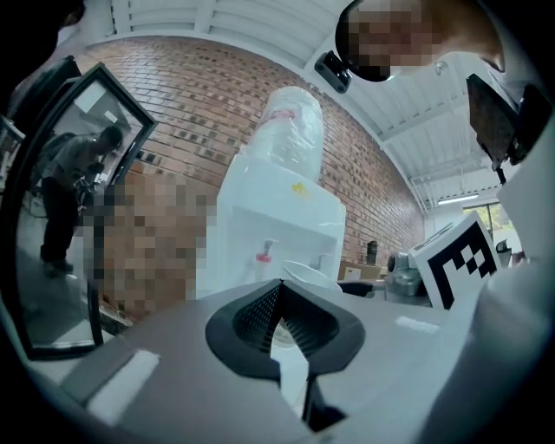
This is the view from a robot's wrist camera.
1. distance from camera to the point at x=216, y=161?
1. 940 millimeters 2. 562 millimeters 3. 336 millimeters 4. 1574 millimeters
2
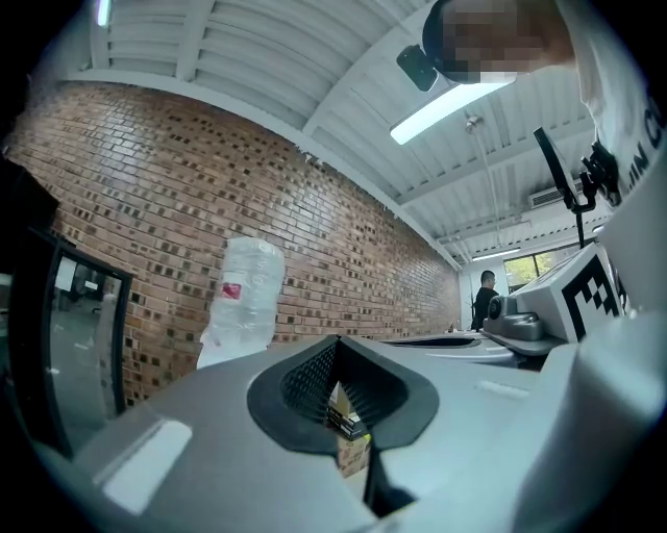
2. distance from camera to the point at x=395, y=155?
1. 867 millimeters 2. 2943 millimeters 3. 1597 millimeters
3
